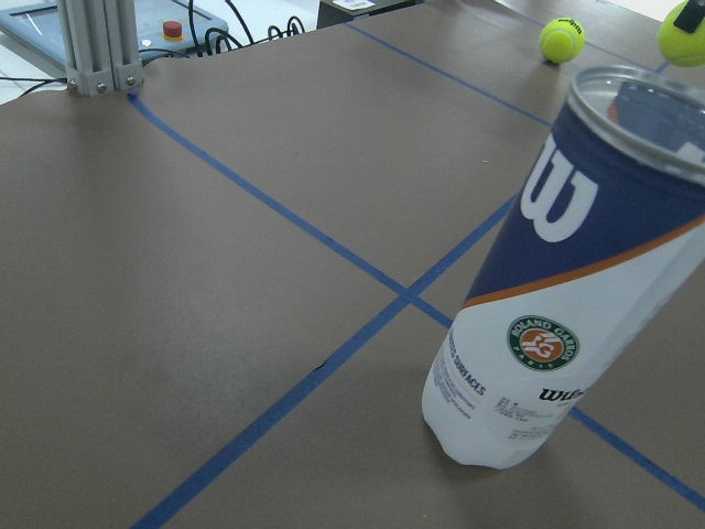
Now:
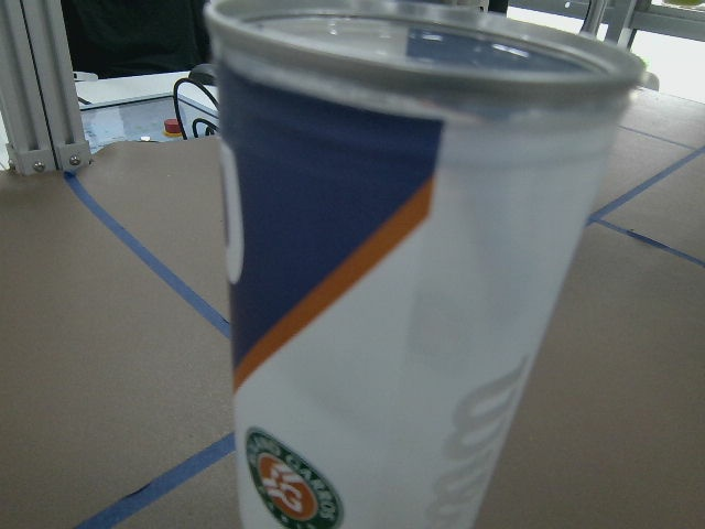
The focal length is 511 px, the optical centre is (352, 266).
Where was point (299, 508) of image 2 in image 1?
[547, 355]
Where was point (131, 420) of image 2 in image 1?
[293, 316]
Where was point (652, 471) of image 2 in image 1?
[648, 337]
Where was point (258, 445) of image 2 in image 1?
[529, 324]
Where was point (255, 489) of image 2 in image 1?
[508, 349]
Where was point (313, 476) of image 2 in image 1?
[569, 338]
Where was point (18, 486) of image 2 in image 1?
[236, 366]
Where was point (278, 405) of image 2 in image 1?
[562, 302]
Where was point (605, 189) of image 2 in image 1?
hidden
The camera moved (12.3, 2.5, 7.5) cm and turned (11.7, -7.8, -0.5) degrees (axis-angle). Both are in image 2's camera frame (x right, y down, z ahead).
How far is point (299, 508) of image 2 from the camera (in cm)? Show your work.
Match in image 1: (547, 355)
Lens distortion: small
Without the rotation = (547, 355) rotated by (-11.7, 7.8, 0.5) degrees = (646, 481)
Disparity in x = 646 − 299 = 347 px
Pixels from centre = 646 − 352 = 294 px
Depth = (focal length × move right − pixels from centre × move ahead) ÷ disparity = (511 × 12.3 − 294 × 7.5) ÷ 347 = (6285.3 − 2205) ÷ 347 = 4080.3 ÷ 347 = 11.8 cm
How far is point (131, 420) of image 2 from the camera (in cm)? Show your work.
Match in image 1: (293, 316)
Lens distortion: small
Without the rotation = (293, 316) rotated by (-11.7, 7.8, 0.5) degrees = (361, 424)
Disparity in x = 361 − 131 = 230 px
Pixels from centre = 361 − 352 = 9 px
Depth = (focal length × move right − pixels from centre × move ahead) ÷ disparity = (511 × 12.3 − 9 × 7.5) ÷ 230 = (6285.3 − 67.5) ÷ 230 = 6217.8 ÷ 230 = 27.0 cm
